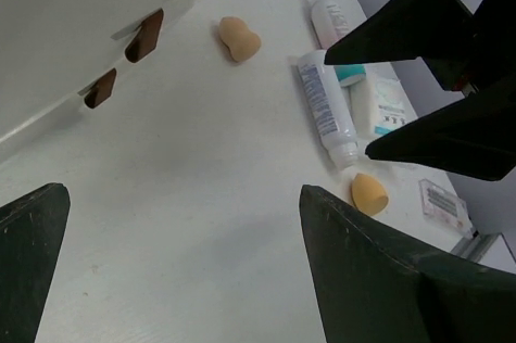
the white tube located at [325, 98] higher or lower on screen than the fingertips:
higher
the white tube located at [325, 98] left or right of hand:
right
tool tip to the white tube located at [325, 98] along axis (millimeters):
311
